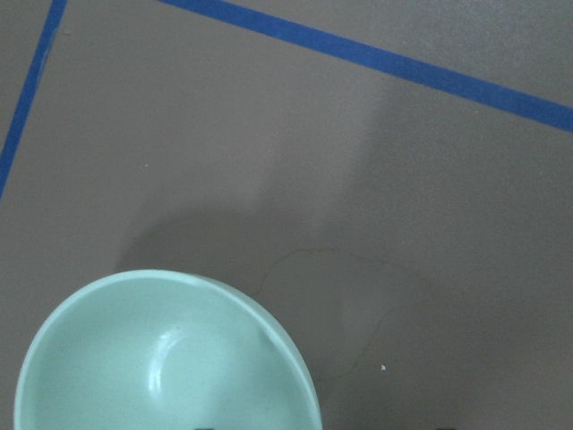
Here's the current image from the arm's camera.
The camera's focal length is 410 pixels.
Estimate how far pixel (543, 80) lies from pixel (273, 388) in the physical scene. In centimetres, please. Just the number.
19.0
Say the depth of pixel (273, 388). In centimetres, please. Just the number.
20.1
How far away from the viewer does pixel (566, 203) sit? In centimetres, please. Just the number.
18.3
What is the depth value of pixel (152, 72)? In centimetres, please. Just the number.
22.5
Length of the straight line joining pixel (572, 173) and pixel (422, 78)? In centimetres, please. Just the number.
7.9
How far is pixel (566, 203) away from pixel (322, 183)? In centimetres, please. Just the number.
10.9
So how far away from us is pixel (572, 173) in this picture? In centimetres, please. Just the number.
18.2
